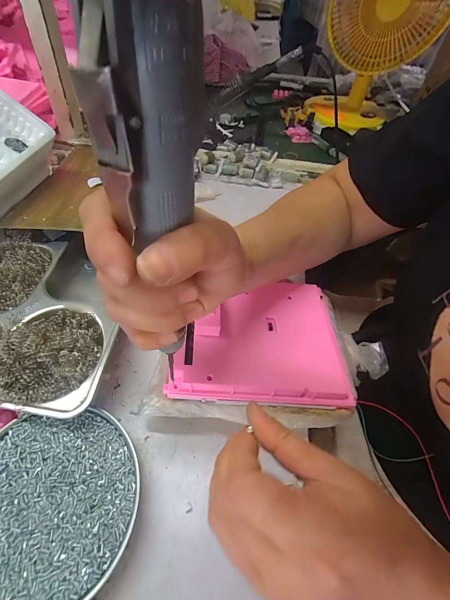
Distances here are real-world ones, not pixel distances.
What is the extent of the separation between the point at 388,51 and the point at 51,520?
34.91 inches

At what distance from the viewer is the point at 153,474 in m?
0.251

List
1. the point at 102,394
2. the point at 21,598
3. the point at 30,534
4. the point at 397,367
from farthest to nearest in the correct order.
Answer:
the point at 397,367 → the point at 102,394 → the point at 30,534 → the point at 21,598

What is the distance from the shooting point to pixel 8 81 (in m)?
0.503

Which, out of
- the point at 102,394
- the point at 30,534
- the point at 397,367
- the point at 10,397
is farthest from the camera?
the point at 397,367

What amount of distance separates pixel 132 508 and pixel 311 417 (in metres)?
0.161

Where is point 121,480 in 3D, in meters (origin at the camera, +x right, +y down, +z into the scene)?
(-0.088, 0.146, 0.235)

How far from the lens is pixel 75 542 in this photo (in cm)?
20.6

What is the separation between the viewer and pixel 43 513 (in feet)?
0.694

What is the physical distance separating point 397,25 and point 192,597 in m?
0.884

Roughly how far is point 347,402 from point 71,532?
9.38 inches

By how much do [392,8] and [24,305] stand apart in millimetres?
799

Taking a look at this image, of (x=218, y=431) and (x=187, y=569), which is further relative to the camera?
(x=218, y=431)

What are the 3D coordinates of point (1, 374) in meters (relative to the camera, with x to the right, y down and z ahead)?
(-0.200, 0.065, 0.235)

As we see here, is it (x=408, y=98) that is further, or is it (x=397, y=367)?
(x=408, y=98)

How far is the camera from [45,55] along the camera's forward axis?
44.2 centimetres

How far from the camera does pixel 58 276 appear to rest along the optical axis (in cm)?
33.4

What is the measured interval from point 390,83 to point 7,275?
0.989 m

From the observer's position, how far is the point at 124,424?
26.9 cm

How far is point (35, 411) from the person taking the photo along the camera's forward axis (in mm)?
224

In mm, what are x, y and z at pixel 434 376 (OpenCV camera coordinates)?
(152, 56, 243)

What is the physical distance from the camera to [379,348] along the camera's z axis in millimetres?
303

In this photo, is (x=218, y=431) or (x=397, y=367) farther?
(x=397, y=367)
